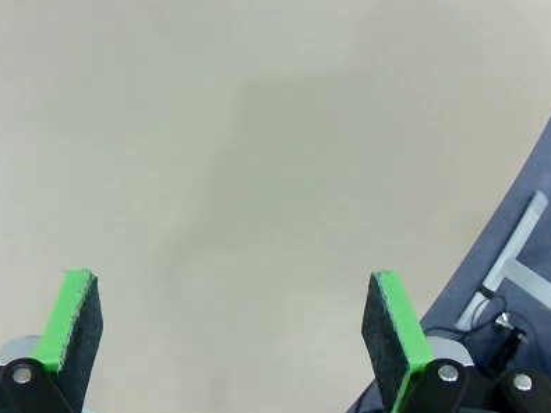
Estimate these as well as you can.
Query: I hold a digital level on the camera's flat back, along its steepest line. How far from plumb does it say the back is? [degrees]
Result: 69°.
